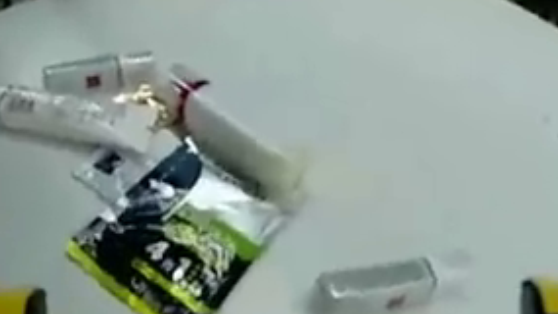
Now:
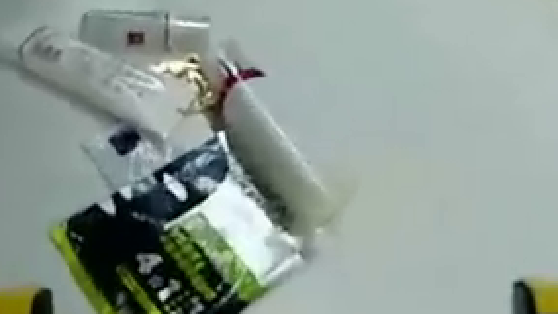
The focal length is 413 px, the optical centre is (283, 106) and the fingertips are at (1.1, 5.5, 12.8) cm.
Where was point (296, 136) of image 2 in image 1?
[251, 123]
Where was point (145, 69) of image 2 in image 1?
[109, 103]
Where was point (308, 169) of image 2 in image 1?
[269, 146]
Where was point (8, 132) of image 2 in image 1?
[1, 179]
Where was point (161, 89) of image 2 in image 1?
[128, 115]
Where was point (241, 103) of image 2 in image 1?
[198, 109]
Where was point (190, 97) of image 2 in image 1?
[154, 116]
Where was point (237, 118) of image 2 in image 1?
[197, 123]
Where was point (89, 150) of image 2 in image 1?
[78, 176]
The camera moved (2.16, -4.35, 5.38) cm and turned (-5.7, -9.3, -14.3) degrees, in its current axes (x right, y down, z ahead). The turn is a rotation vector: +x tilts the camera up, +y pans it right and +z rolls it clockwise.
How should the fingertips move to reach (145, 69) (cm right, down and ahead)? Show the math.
Same point in image 1: (109, 103)
Lens distortion: too large to triangulate
Depth by eye ≈ 32.2 cm
Right of the camera ≈ -11.2 cm
Down from the camera ≈ -3.0 cm
Offset = (right, down, depth) - fingertips = (-11.2, -3.0, 32.2) - (1.1, 5.5, 12.8) = (-12.3, -8.5, 19.4) cm
Between the fingers? no
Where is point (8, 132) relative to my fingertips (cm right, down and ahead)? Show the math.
Same point in image 1: (1, 179)
Lens distortion: too large to triangulate
Depth by eye ≈ 26.9 cm
Right of the camera ≈ -21.4 cm
Down from the camera ≈ 2.0 cm
Offset = (right, down, depth) - fingertips = (-21.4, 2.0, 26.9) - (1.1, 5.5, 12.8) = (-22.5, -3.5, 14.1) cm
Between the fingers? no
